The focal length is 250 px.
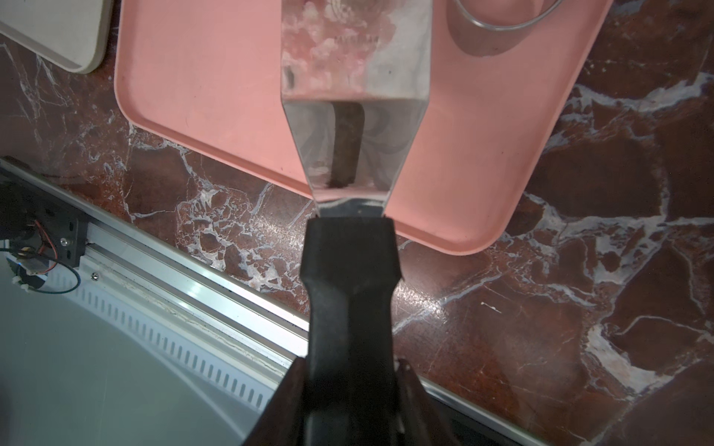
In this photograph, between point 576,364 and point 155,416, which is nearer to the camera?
point 576,364

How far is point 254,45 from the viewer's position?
22.1 cm

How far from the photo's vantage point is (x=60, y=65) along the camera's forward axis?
26.2 cm

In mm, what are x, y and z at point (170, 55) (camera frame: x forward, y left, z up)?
(242, 172, 152)

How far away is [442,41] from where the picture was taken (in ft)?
0.61

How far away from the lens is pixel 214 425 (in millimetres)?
301

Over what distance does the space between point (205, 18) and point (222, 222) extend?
6.94 inches

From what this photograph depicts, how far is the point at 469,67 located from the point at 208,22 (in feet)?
0.76

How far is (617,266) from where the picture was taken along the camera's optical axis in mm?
186

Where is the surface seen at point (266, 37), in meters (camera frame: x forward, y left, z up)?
(0.218, 0.071, 0.152)

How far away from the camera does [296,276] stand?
0.25 m

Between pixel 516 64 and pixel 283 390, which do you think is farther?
pixel 516 64

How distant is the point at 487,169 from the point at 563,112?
2.40 inches

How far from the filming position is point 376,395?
0.226 feet

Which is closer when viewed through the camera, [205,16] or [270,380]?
[205,16]

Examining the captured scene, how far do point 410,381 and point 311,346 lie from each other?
3.3cm

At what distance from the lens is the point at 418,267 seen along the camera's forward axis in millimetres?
220
